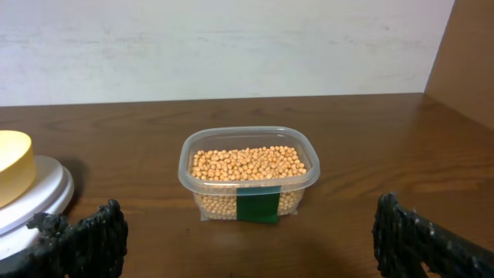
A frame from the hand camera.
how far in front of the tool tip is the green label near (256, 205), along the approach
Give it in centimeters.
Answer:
15.0 centimeters.
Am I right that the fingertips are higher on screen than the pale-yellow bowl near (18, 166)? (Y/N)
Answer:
N.
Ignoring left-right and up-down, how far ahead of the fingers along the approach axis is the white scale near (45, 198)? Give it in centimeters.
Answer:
15.4 centimeters.
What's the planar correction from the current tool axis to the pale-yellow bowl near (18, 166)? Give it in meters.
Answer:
Left by 0.243 meters / down by 0.067 meters.
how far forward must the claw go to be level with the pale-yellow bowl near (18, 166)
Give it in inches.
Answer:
6.1 inches.
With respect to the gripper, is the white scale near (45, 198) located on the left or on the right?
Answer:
Left.
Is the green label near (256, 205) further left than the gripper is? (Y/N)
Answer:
N.
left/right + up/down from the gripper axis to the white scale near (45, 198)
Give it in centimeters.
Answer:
Left by 22.7 centimeters / down by 10.8 centimeters.
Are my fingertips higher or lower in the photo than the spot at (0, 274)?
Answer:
Higher.
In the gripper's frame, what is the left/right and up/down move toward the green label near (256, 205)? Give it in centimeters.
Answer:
Right by 1.2 centimeters / down by 11.3 centimeters.
